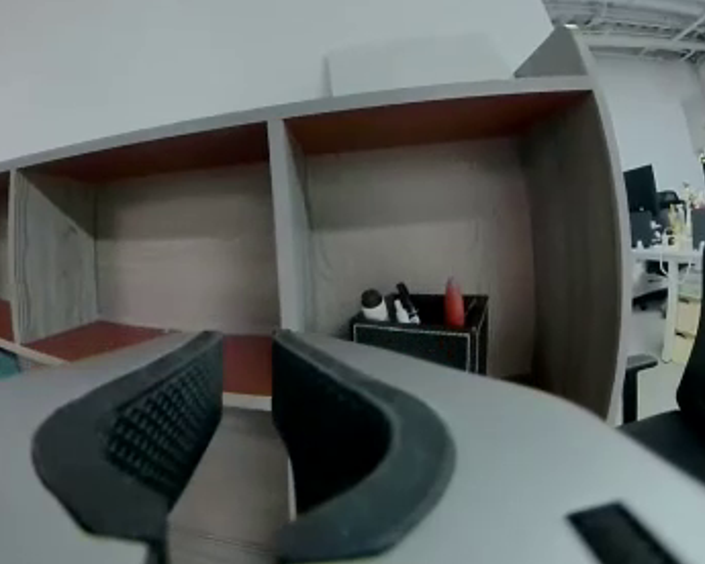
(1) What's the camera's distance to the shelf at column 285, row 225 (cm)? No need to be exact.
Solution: around 21 centimeters
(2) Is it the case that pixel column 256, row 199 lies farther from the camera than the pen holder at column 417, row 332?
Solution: yes
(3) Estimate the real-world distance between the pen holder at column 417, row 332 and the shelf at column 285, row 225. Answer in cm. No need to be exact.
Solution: around 11 centimeters
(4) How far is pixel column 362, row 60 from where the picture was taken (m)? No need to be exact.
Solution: around 0.30 meters
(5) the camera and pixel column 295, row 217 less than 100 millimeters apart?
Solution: no
